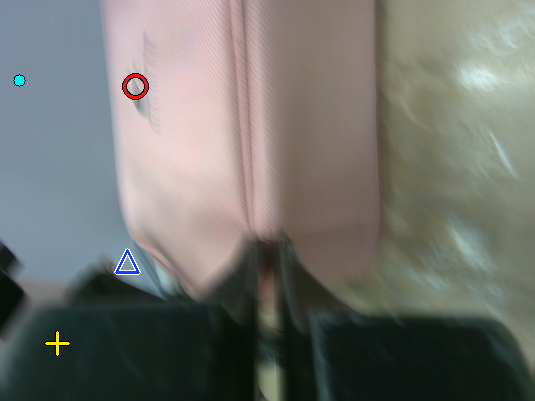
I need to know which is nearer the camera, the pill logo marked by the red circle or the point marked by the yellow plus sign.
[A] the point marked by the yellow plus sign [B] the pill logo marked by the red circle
A
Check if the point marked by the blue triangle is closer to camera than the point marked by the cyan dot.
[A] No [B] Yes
A
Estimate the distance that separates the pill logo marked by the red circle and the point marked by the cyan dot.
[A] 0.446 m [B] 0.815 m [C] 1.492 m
A
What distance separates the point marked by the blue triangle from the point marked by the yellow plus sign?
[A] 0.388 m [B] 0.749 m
B
